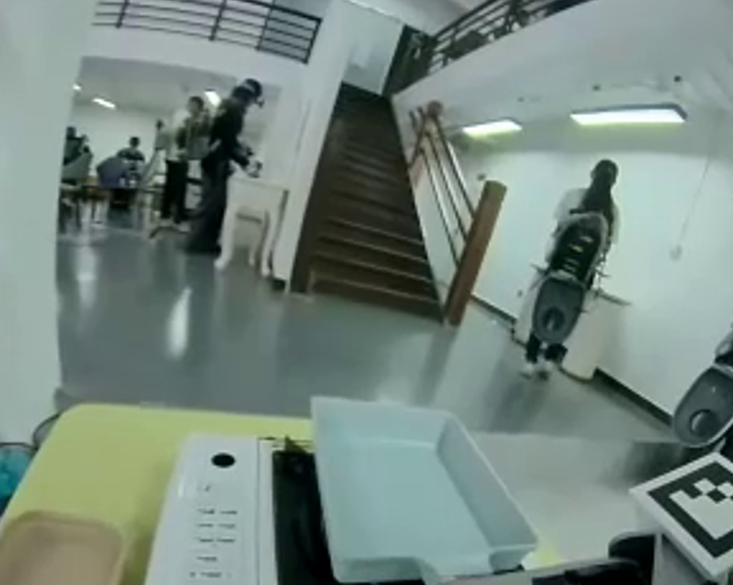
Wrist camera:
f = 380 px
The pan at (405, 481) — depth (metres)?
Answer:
0.33 m
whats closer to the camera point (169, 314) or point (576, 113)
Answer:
point (169, 314)
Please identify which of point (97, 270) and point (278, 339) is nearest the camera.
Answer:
point (278, 339)
